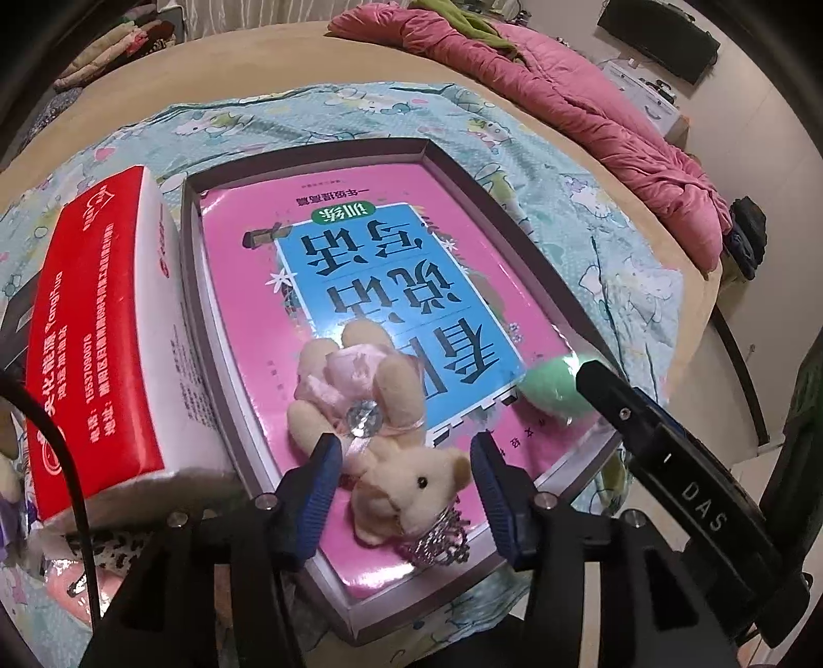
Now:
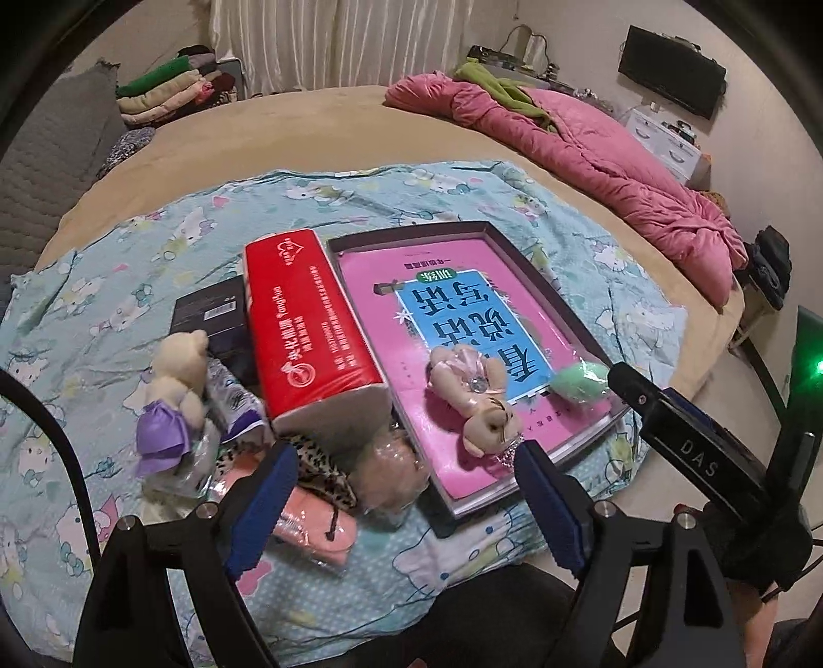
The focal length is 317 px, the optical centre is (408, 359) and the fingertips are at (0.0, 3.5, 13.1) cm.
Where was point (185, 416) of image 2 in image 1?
out of view
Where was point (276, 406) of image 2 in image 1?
[40, 504]
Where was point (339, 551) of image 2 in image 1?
out of view
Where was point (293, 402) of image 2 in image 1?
[52, 501]
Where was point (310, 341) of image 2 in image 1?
[66, 378]
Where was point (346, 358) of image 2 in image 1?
[102, 417]
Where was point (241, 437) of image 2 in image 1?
[31, 540]
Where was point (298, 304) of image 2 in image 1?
[70, 303]
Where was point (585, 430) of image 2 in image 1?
[569, 461]
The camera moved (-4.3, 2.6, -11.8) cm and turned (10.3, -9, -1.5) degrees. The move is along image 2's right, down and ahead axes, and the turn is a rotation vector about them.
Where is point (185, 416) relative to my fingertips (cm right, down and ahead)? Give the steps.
In image 1: out of view, so can't triangulate
Depth ≈ 16.6 cm
Right of the camera ≈ -14.5 cm
Down from the camera ≈ 3.7 cm
From the fingertips = (right, down, depth) - fingertips = (-14.5, 3.7, 16.6) - (0.0, 3.5, 13.1) = (-14.5, 0.2, 3.5) cm
Is that point where the fingertips would close? no
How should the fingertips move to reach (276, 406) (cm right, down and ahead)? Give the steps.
In image 1: (40, 504)
Lens distortion: too large to triangulate
Depth ≈ 16.5 cm
Right of the camera ≈ -7.4 cm
Down from the camera ≈ 2.6 cm
From the fingertips = (right, down, depth) - fingertips = (-7.4, 2.6, 16.5) - (0.0, 3.5, 13.1) = (-7.4, -0.9, 3.4) cm
Is that point where the fingertips would close? no
